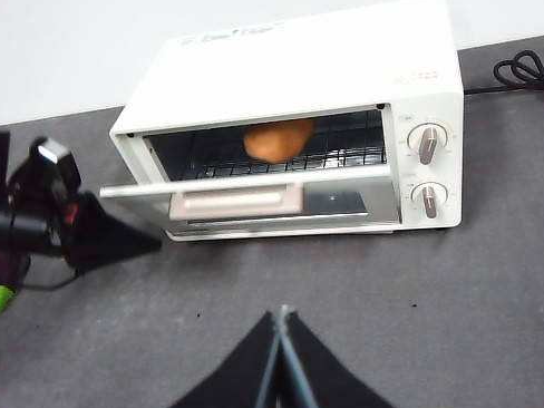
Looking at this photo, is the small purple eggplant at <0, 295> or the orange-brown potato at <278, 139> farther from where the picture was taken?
The small purple eggplant
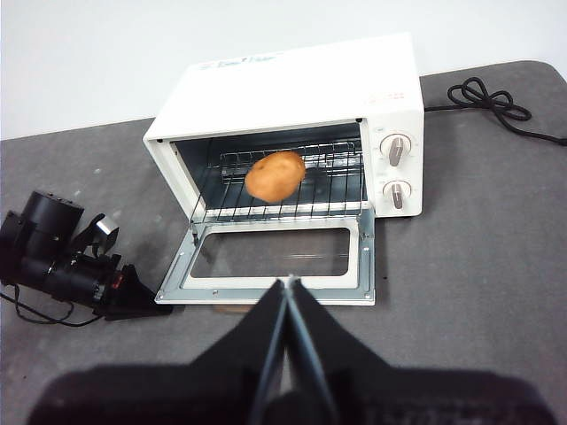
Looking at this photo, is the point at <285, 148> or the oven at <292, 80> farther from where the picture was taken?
The point at <285, 148>
